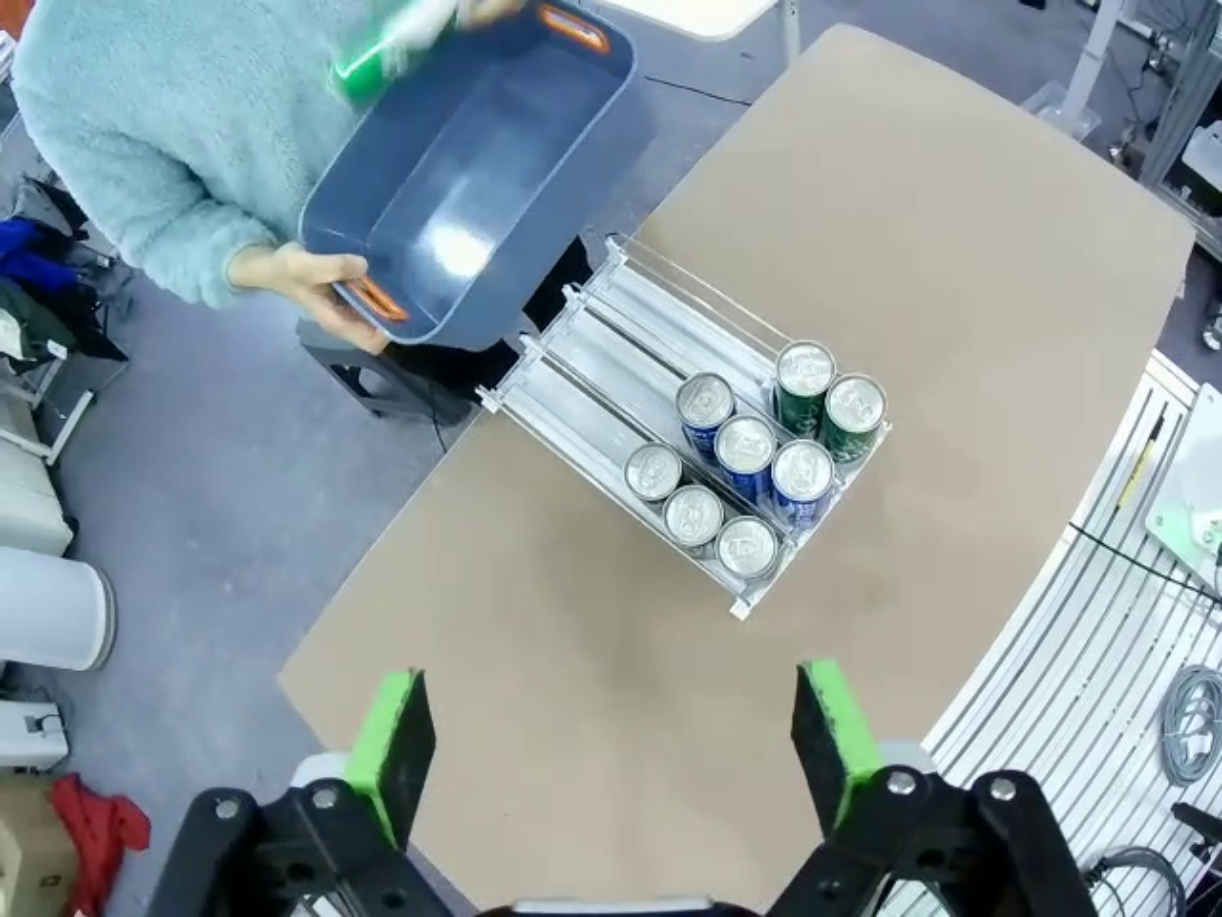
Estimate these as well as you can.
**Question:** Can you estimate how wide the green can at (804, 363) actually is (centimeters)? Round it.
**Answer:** 4

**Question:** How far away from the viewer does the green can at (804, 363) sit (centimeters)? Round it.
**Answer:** 57

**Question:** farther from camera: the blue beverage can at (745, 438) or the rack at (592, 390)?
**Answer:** rack

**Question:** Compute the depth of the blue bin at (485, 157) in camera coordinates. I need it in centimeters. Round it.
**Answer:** 64

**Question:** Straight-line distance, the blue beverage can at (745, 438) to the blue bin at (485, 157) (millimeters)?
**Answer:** 382

